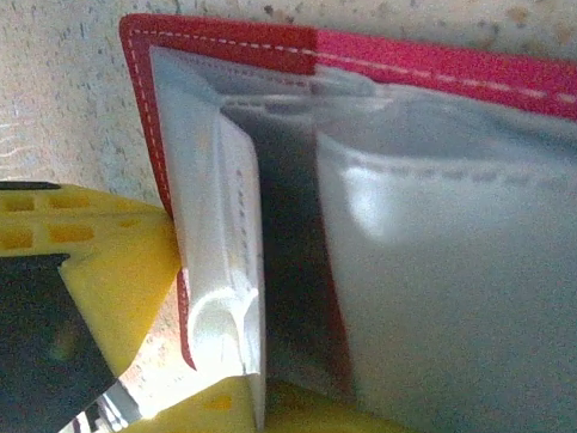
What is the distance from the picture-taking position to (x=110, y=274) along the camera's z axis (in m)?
0.101

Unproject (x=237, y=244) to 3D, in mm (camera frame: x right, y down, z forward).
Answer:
(-10, 5, 88)

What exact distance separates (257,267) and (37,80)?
6.53 inches

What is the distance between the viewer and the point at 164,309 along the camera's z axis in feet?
0.534

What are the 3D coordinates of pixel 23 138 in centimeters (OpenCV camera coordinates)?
(-14.6, -4.3, 24.6)

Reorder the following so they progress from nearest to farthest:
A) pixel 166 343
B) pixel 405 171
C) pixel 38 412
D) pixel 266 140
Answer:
pixel 405 171
pixel 266 140
pixel 38 412
pixel 166 343

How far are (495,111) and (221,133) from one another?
0.044 metres

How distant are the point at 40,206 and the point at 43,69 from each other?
9.0 cm

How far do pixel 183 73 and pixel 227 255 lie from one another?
37mm

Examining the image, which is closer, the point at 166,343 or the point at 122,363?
the point at 122,363

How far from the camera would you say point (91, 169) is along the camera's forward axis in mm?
175

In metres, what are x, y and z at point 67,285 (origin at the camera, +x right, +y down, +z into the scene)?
(-0.046, 0.014, 0.093)

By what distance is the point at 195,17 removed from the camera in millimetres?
87

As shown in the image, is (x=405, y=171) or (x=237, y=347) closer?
(x=405, y=171)

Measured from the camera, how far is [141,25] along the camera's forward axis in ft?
0.329

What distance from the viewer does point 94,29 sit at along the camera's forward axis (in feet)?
0.434

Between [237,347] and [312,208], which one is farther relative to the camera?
[237,347]

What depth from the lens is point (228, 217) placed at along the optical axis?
88 mm

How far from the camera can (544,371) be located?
0.056 m

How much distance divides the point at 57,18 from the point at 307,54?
122mm

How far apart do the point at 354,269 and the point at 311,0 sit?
0.041 meters

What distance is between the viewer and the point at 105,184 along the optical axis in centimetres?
16.8

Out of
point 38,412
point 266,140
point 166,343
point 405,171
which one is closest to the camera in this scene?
point 405,171
